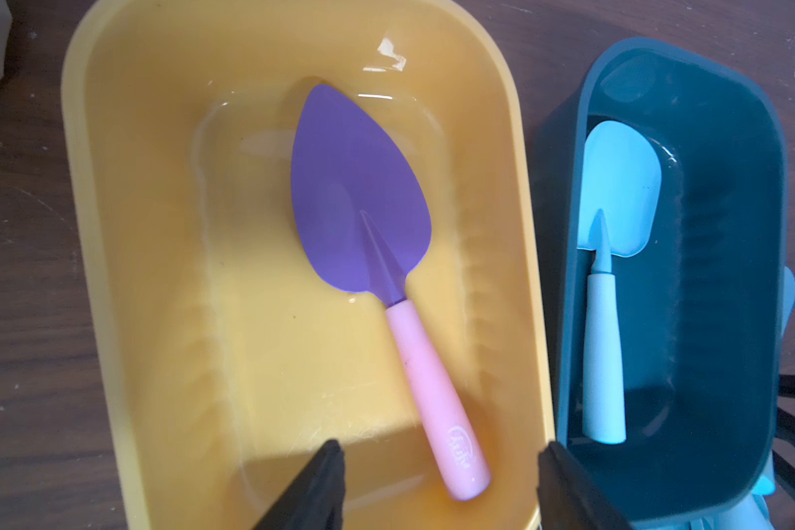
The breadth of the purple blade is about 0.07 metres.
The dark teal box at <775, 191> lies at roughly 0.21 metres from the camera.
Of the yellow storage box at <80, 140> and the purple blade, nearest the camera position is the yellow storage box.
